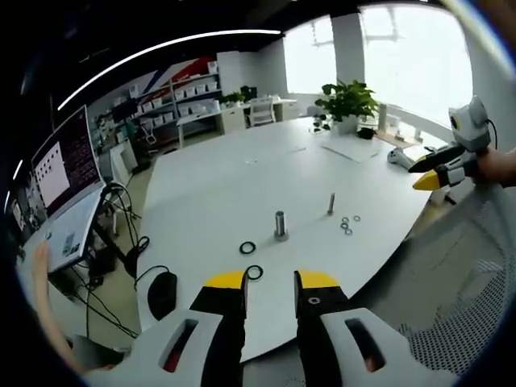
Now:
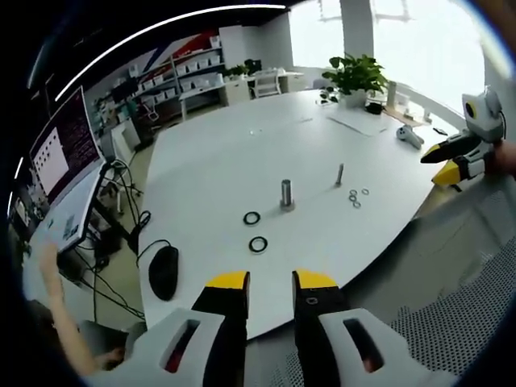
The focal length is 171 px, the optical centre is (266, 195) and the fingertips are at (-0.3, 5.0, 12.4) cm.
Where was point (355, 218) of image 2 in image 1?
[347, 244]
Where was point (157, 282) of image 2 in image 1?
[156, 306]
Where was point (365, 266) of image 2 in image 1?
[360, 288]
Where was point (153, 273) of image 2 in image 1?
[152, 297]
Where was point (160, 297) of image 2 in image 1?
[158, 318]
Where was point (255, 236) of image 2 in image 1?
[250, 264]
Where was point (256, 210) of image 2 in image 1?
[252, 240]
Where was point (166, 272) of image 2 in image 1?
[165, 298]
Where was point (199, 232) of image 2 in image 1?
[197, 260]
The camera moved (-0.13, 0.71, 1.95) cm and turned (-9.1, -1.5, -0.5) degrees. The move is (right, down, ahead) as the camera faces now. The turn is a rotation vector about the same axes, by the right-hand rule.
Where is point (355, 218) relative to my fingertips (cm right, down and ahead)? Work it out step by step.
Match in image 1: (347, 244)
Lens distortion: too large to triangulate
Depth by eye ≈ 31.9 cm
Right of the camera ≈ 18.4 cm
Down from the camera ≈ 4.9 cm
From the fingertips = (right, down, depth) - fingertips = (18.4, 4.9, 31.9) - (-0.3, 5.0, 12.4) = (18.7, -0.1, 19.5) cm
Is that point where the fingertips would close? no
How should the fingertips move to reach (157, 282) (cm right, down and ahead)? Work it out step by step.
Match in image 1: (156, 306)
Lens distortion: too large to triangulate
Depth by eye ≈ 23.7 cm
Right of the camera ≈ -20.1 cm
Down from the camera ≈ 16.1 cm
From the fingertips = (right, down, depth) - fingertips = (-20.1, 16.1, 23.7) - (-0.3, 5.0, 12.4) = (-19.8, 11.1, 11.3) cm
Is that point where the fingertips would close? no
